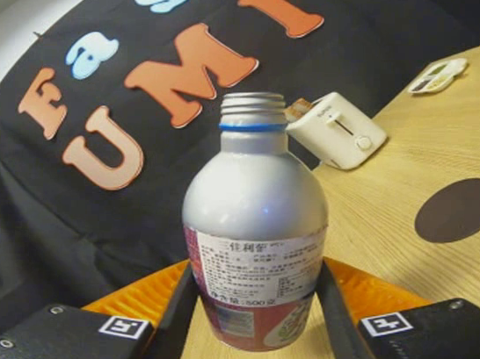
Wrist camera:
**Question:** Does the silver metal bottle or the round dark coaster sit farther from the camera?
**Answer:** the round dark coaster

**Question:** Measured side to side, is the silver metal bottle larger than 4 cm? (Y/N)
**Answer:** Y

**Question:** Could you estimate how far the small white toaster-like box is from the camera?
**Answer:** 55.4 cm

